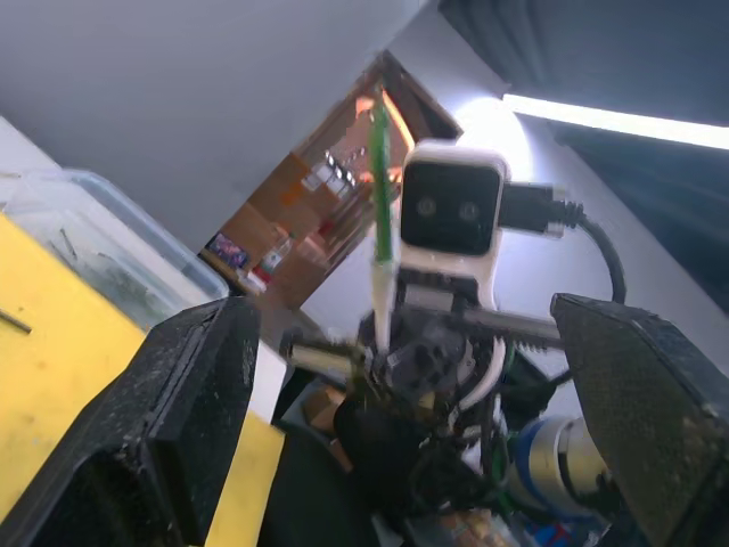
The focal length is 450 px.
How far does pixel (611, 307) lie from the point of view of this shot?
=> 8.5 cm
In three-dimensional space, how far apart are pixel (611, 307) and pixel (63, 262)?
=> 43.8 cm
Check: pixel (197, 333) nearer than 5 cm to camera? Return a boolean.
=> False
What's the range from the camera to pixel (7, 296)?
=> 30.2 cm
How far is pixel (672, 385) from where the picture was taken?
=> 6.4 cm
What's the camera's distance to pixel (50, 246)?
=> 39.7 cm
